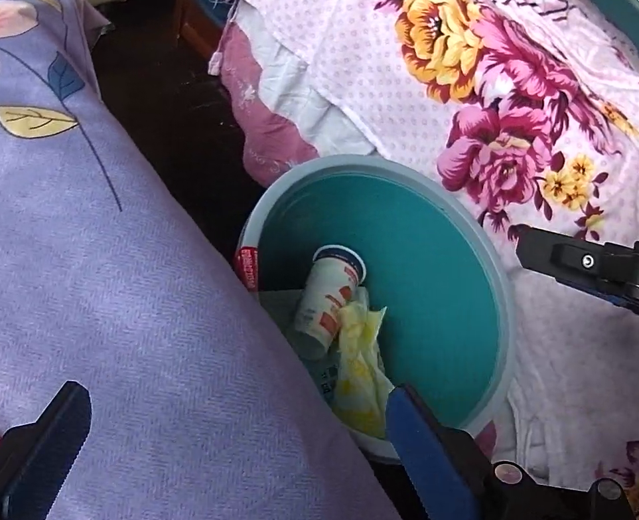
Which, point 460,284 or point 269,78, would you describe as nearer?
point 460,284

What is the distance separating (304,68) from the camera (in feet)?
1.46

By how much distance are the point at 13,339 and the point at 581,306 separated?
1.339 feet

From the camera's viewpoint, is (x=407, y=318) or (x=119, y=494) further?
(x=407, y=318)

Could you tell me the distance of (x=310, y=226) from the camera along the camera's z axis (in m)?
0.36

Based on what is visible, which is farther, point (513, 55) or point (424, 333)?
point (424, 333)

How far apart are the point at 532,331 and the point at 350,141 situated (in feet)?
0.94

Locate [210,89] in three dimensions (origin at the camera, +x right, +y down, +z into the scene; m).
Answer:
(-0.256, -0.431, 0.935)

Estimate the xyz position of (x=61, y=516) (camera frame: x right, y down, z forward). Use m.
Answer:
(-0.092, 0.097, 0.107)

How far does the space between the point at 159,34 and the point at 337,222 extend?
0.99 m

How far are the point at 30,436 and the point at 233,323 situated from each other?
11.2 cm

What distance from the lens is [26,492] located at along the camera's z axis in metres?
0.06

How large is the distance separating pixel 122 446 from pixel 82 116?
0.17 m

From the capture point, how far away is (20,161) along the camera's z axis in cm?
16.0

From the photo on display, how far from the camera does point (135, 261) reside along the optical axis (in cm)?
16.5

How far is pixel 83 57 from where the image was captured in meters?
0.26

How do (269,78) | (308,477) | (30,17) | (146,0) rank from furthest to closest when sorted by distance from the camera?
1. (146,0)
2. (269,78)
3. (30,17)
4. (308,477)

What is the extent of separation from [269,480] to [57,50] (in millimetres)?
289

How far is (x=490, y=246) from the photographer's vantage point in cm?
34.1

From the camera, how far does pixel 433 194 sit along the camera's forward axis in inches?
13.68

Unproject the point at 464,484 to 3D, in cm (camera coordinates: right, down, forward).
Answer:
(3.3, 4.5, 7.3)

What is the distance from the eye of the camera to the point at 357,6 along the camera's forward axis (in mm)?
358

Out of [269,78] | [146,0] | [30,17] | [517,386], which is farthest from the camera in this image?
[146,0]
